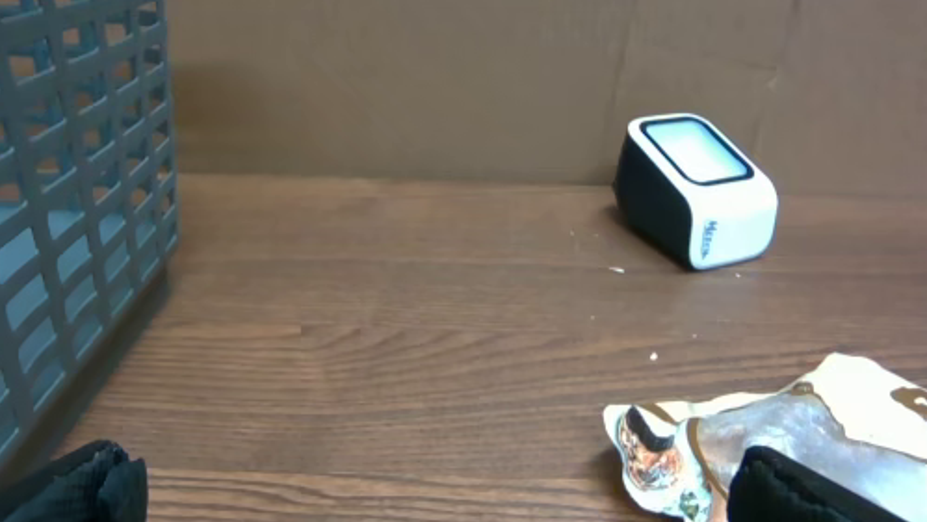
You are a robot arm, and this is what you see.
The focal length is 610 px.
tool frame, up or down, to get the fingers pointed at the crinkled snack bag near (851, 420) down
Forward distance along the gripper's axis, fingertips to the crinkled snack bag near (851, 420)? 16.2 cm
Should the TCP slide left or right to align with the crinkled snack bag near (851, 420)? right
